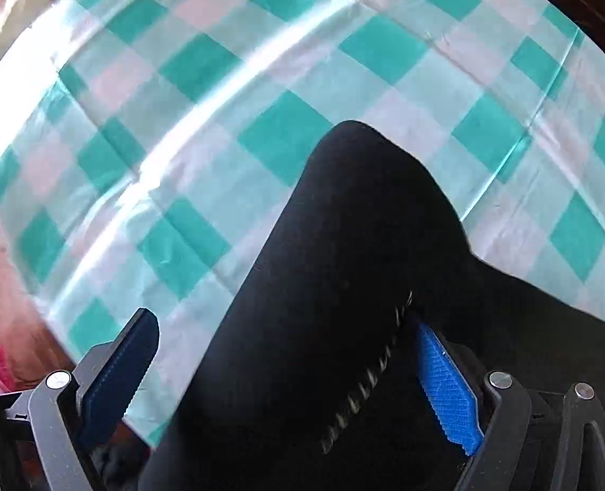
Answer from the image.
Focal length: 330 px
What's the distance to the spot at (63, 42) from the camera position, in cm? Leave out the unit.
26.8
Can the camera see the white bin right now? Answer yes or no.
No.
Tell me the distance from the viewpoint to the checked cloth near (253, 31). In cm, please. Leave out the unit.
25.4
